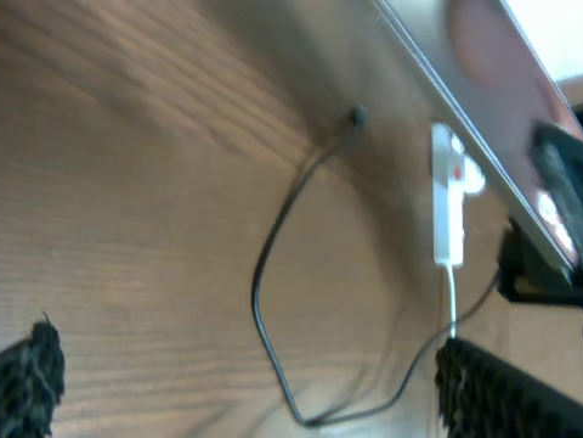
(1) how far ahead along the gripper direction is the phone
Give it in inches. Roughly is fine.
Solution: 4
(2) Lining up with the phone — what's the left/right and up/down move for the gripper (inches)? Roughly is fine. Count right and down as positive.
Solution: (4, -2)
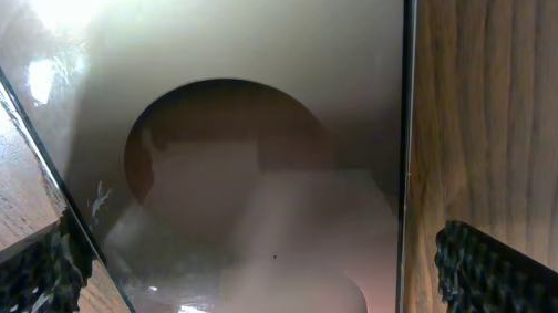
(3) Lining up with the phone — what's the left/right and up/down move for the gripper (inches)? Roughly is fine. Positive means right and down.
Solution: (-1, -2)
